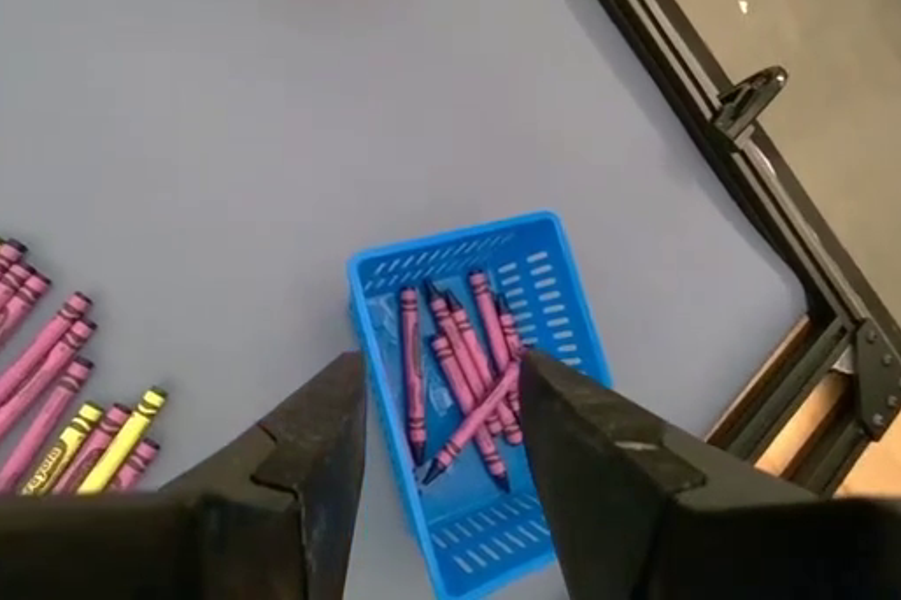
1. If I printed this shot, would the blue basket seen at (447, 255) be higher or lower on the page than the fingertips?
higher
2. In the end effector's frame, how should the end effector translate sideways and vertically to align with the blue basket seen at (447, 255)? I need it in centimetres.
right by 1.5 / down by 3.1
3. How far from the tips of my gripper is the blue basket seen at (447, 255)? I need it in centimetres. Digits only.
17.4
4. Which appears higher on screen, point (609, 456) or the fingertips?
the fingertips
